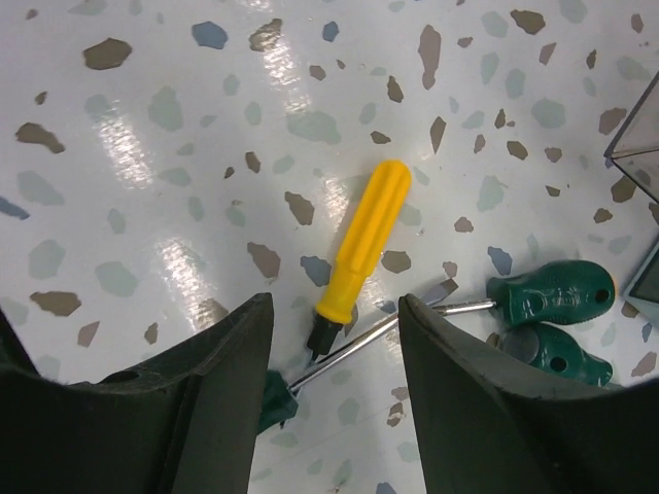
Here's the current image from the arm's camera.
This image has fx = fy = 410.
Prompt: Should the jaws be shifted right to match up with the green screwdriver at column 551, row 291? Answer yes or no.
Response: Yes.

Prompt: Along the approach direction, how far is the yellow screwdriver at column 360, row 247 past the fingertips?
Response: ~4.2 cm.

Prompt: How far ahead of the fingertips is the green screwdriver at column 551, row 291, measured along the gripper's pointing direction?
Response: ~3.3 cm.

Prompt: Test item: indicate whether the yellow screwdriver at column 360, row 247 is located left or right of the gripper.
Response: Right.

